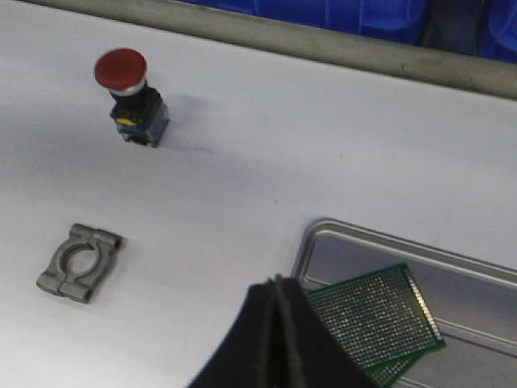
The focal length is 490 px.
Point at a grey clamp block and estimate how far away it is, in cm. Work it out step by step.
Location: (59, 280)
Edge pixels: (59, 295), (101, 229)
Size in the image = sqrt((101 - 59)**2 + (295 - 229)**2) = 78 px
Actual size ~ 5.2 cm
Distance from the camera = focal length * actual size / size in the image = 490 * 5.2 / 78 = 32.7 cm
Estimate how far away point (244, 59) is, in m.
0.454
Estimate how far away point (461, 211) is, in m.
0.365
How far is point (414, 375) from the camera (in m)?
0.305
